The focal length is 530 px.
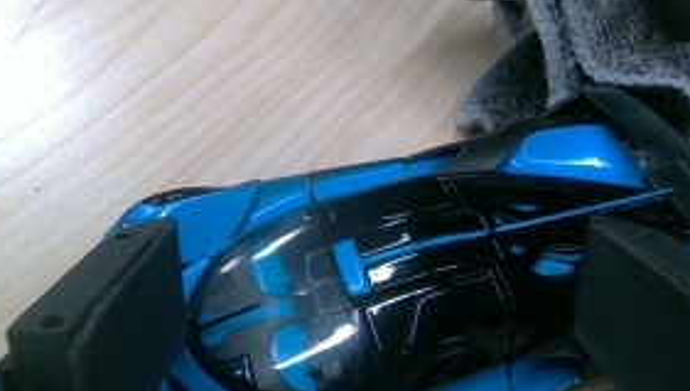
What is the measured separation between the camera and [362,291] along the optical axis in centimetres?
8.7

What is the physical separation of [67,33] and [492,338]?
0.174 metres

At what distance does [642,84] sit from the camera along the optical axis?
0.140 m

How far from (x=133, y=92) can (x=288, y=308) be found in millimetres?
111

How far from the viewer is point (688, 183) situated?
111 millimetres

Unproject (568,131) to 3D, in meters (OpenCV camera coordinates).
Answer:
(0.053, -0.015, 0.129)

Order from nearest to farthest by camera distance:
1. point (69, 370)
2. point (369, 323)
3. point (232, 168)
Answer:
point (69, 370) < point (369, 323) < point (232, 168)

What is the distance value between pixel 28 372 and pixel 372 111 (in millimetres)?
132

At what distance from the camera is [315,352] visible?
8.5 centimetres

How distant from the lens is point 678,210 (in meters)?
0.107

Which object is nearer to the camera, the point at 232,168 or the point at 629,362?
the point at 629,362

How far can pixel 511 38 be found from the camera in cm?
18.2

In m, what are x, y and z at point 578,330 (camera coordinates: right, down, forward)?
(0.039, 0.023, 0.089)

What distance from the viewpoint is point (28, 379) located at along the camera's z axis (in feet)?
0.195

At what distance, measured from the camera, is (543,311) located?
0.091m

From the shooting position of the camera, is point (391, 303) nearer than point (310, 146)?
Yes

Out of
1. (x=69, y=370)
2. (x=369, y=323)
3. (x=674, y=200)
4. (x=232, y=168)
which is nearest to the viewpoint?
(x=69, y=370)

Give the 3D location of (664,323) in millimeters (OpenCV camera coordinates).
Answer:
(42, 17, 70)

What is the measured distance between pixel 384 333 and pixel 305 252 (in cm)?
2.1

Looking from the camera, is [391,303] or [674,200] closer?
[391,303]

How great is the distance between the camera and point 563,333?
0.091m

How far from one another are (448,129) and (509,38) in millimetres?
43

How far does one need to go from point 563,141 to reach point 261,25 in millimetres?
117
